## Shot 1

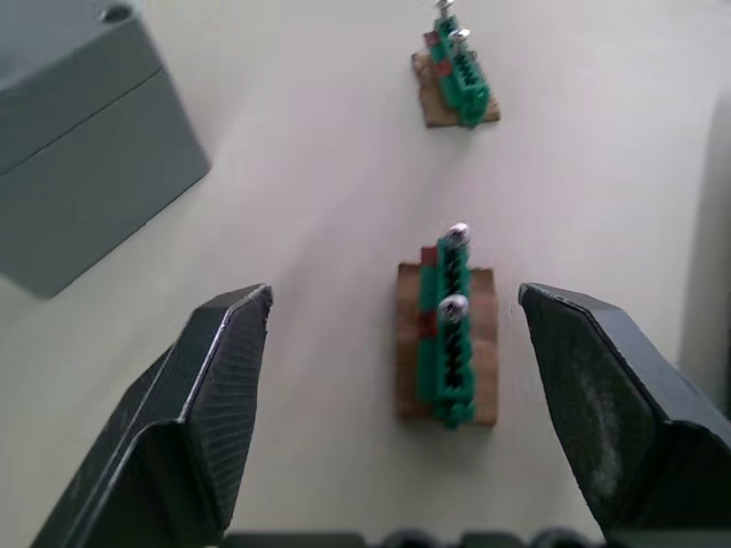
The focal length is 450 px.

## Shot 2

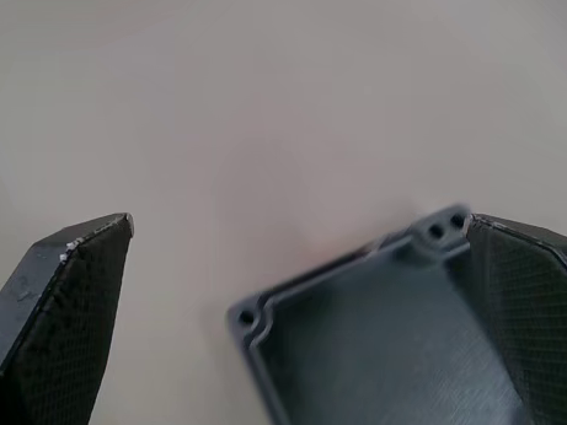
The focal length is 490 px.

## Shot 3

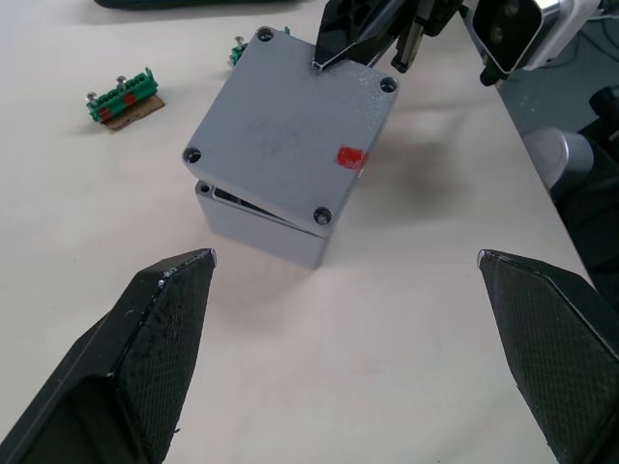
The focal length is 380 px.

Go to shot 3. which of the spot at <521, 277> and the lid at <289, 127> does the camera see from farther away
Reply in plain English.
It would be the lid at <289, 127>.
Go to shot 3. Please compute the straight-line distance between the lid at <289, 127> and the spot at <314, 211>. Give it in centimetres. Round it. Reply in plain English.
Just about 4 cm.
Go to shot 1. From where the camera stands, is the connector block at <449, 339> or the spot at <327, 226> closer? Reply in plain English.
The connector block at <449, 339>.
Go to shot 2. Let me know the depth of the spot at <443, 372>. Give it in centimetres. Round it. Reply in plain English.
Roughly 15 cm from the viewpoint.
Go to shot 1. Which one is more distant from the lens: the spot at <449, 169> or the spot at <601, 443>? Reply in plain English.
The spot at <449, 169> sits farther back.
